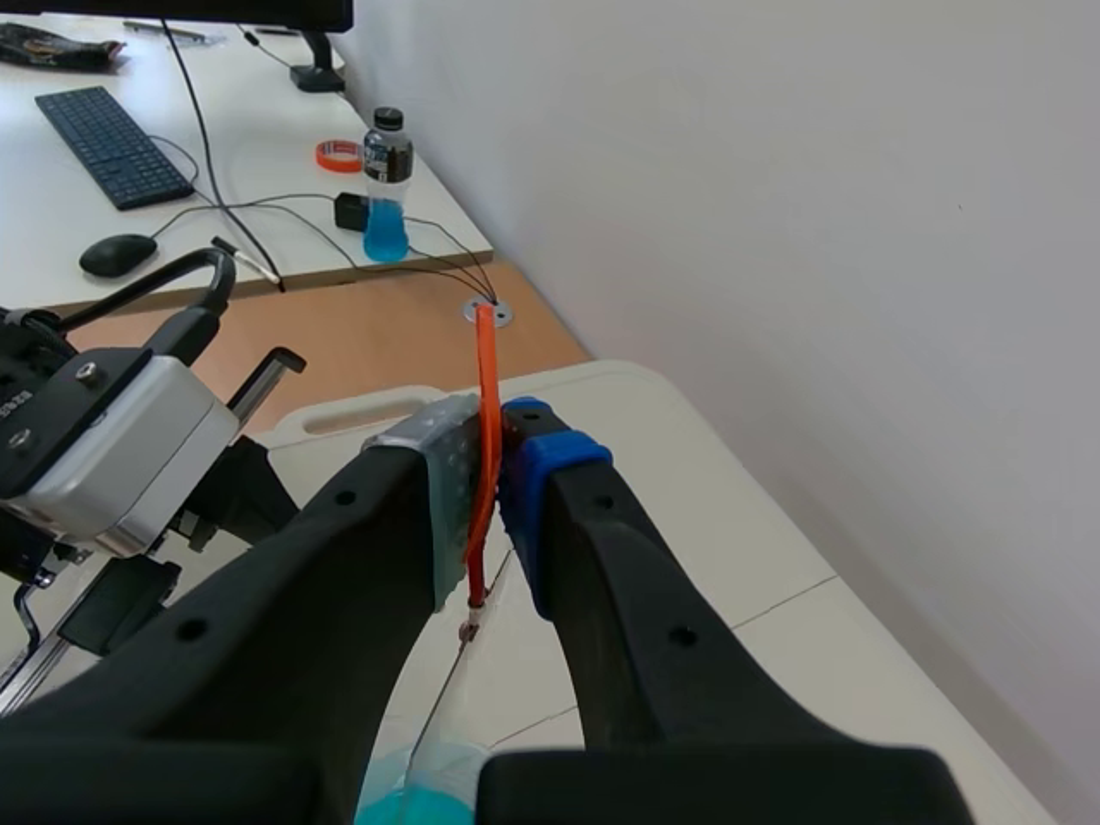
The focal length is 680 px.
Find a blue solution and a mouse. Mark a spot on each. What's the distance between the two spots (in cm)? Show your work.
Blue solution: pixel (384, 239), depth ≈ 101.8 cm
Mouse: pixel (112, 256), depth ≈ 87.4 cm
Difference across the image ≈ 32.7 cm
Depth difference = 101.8 − 87.4 = 14.4 cm
Total distance = √(difference across the image² + depth difference²) = √(32.7² + 14.4²) = 35.7 cm
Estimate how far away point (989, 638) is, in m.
0.567
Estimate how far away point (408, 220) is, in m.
1.111
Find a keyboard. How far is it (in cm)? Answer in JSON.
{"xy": [131, 171], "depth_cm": 103.1}
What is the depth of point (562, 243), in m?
0.972
